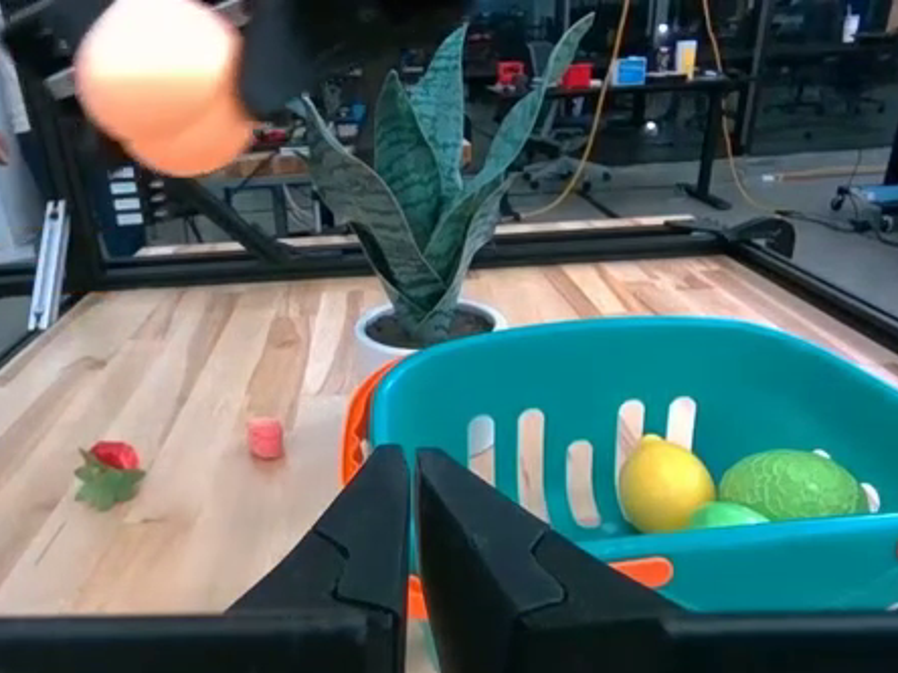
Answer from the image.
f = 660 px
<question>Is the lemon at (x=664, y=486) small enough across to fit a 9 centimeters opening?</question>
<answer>Yes</answer>
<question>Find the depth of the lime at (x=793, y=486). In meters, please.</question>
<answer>0.268 meters</answer>
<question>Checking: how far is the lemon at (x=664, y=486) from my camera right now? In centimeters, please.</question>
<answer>28.7 centimeters</answer>
